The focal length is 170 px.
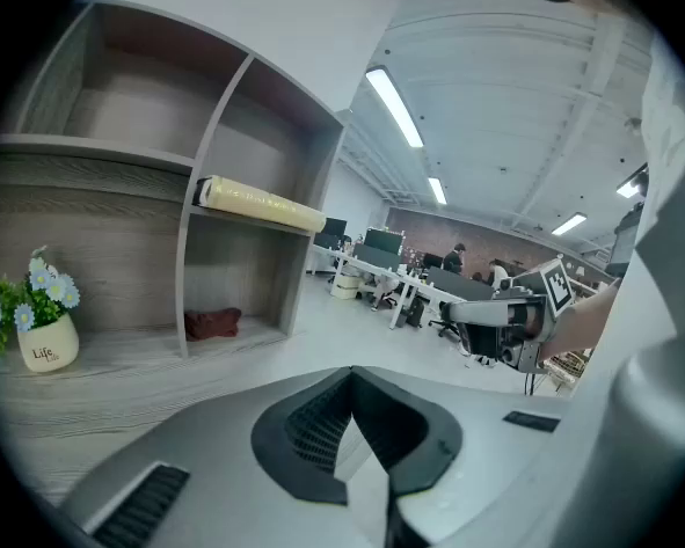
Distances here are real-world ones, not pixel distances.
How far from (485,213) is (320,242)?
409.4 cm

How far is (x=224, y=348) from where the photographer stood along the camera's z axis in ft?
1.08

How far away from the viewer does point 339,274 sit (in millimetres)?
3118

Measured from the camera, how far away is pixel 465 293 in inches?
76.23

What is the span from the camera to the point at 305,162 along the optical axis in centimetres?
43.1

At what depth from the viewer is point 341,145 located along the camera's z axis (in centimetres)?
36.5

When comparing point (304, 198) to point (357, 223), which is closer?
point (304, 198)

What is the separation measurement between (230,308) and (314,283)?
305.8 centimetres

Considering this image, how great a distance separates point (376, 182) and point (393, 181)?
571mm

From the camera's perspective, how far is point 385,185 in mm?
4237

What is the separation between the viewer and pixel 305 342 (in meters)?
0.45

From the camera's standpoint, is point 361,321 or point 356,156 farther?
point 356,156

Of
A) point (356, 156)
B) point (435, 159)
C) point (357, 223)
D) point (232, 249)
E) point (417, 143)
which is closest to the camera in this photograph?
point (232, 249)

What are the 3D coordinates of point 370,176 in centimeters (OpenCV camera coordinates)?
(65.6, -238.1, 391.1)

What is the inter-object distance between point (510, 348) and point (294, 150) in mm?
614

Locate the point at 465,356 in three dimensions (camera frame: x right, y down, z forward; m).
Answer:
(1.812, 1.230, 2.106)

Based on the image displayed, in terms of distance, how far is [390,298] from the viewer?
10.860 ft

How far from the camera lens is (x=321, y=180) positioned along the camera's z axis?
38.7 cm

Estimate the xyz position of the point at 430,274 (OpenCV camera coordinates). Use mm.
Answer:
(1183, -2, 2187)

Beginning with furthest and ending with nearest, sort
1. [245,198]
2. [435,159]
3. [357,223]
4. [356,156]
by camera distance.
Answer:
[357,223]
[356,156]
[435,159]
[245,198]

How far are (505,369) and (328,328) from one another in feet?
9.40

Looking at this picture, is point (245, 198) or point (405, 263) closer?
point (245, 198)

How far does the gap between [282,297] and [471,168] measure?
11.395ft
